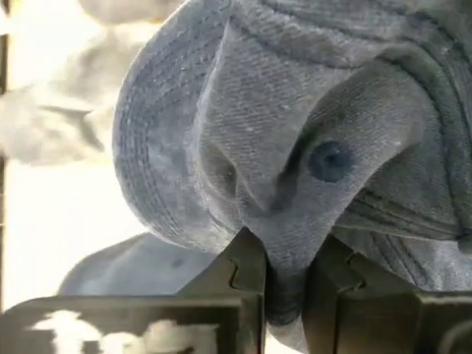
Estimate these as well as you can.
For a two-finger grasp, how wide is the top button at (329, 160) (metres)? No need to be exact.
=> 0.01 metres.
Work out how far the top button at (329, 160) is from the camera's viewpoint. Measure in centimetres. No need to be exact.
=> 8 centimetres.
